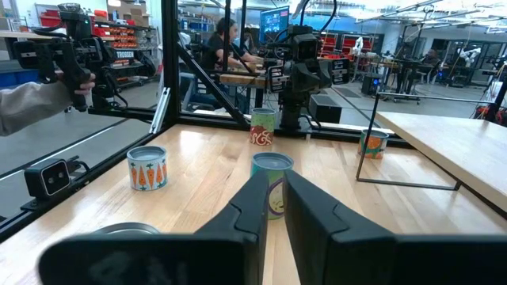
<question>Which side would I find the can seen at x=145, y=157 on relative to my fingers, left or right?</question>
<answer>left</answer>
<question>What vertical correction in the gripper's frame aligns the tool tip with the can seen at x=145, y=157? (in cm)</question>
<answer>down: 12.5</answer>
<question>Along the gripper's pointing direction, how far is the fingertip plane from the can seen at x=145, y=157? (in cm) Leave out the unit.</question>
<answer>30.5</answer>
